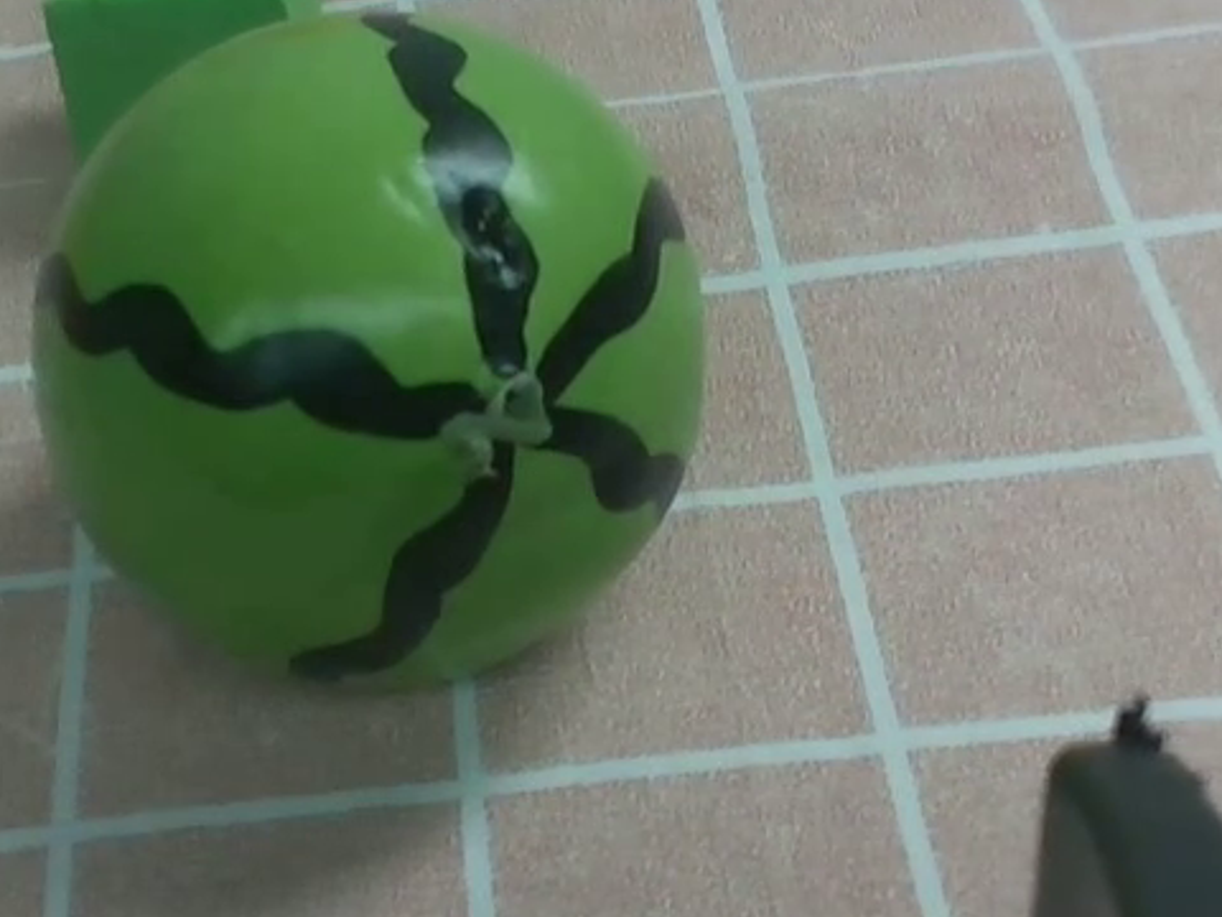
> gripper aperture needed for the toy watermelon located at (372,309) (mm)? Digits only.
73
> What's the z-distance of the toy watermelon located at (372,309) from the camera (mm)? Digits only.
233
